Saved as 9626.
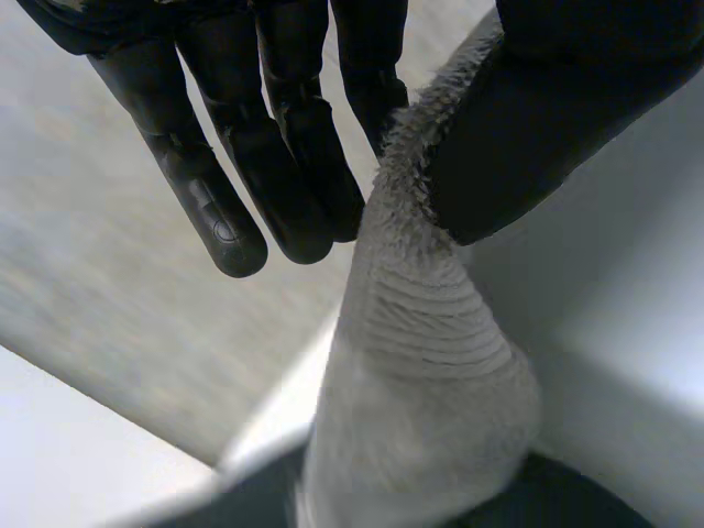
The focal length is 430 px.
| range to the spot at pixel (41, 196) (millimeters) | 534 |
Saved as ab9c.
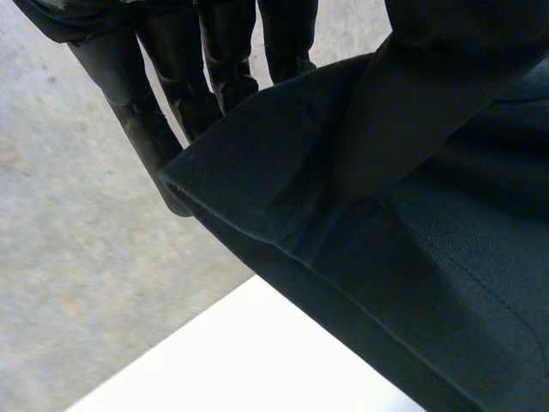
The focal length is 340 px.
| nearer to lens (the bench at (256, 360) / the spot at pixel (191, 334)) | bench at (256, 360) |
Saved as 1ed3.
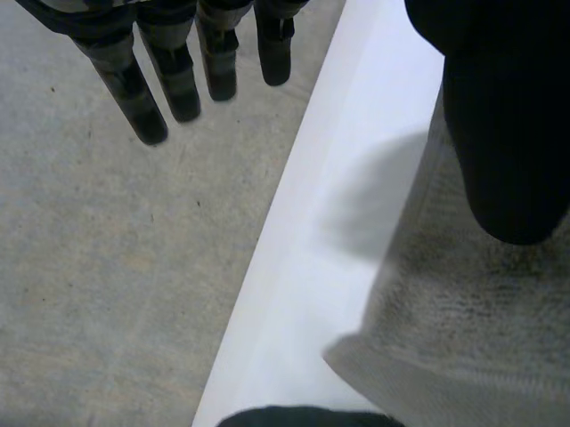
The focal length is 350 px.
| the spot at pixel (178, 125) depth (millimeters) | 481 |
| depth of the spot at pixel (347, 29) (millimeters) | 457 |
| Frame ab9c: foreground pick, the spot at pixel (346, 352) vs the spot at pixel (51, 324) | spot at pixel (346, 352) |
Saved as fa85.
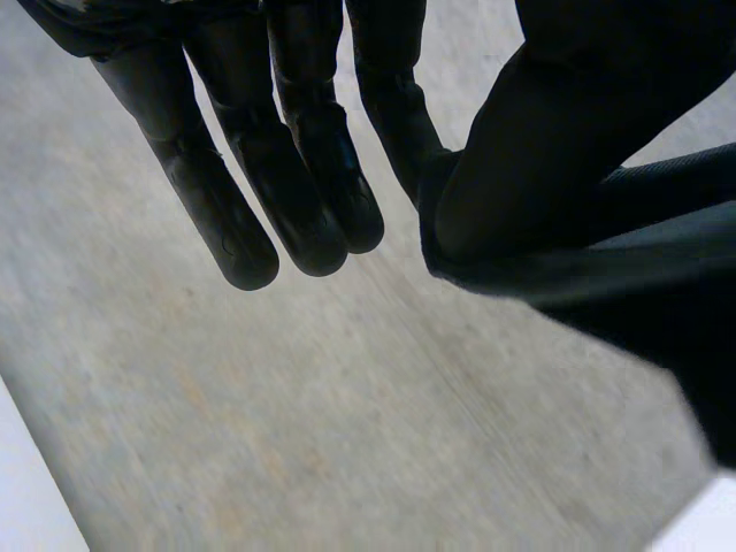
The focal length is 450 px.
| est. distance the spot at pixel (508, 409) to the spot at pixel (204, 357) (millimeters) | 495 |
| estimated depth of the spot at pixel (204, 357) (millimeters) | 713 |
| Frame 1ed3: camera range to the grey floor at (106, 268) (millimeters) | 469 |
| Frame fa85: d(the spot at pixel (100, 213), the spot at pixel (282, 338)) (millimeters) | 382 |
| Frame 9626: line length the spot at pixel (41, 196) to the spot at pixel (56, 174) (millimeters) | 34 |
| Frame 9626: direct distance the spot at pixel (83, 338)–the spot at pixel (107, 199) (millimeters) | 188 |
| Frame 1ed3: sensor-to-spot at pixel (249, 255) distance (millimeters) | 520 |
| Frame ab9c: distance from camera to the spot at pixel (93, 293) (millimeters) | 588 |
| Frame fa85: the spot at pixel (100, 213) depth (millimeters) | 764 |
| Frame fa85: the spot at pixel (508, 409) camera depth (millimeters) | 727 |
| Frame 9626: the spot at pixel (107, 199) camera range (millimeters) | 550 |
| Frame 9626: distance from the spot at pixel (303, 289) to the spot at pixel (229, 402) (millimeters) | 196 |
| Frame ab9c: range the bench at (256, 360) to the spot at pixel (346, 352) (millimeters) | 130 |
